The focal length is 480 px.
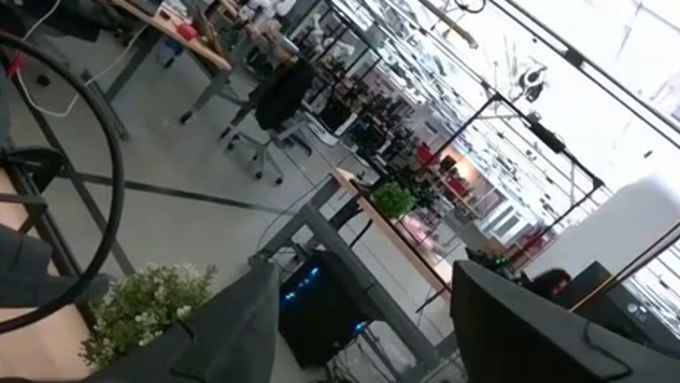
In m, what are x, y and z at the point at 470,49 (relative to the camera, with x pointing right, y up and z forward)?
(1.130, 1.240, 4.225)

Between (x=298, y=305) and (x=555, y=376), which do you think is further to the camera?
(x=298, y=305)

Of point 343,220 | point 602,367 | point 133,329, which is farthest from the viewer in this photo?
point 343,220

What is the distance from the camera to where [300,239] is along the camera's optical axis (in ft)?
10.16

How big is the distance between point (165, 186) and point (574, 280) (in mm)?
2407

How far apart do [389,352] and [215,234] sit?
128.3 cm

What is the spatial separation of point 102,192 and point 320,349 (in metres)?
1.44

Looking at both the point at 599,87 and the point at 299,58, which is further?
the point at 299,58

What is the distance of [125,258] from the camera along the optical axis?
6.980 ft

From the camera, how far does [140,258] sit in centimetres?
221.3

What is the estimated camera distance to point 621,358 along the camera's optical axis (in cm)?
6.4

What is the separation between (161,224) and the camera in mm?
2569

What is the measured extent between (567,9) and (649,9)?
22.98 inches

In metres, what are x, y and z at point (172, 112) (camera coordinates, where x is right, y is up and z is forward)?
(-1.395, 0.655, 3.897)

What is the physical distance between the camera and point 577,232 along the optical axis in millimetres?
3354

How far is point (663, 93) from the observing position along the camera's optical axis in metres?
3.58

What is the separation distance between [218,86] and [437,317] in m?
2.48

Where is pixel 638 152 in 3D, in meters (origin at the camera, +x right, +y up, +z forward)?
(2.113, 0.276, 3.467)

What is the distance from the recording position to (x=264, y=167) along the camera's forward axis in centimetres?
464.1

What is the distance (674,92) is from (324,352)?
313.5 cm

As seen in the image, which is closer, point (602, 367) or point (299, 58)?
point (602, 367)

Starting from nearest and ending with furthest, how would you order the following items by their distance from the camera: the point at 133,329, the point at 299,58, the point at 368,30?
the point at 133,329
the point at 299,58
the point at 368,30

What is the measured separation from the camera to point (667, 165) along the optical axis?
339.0 cm
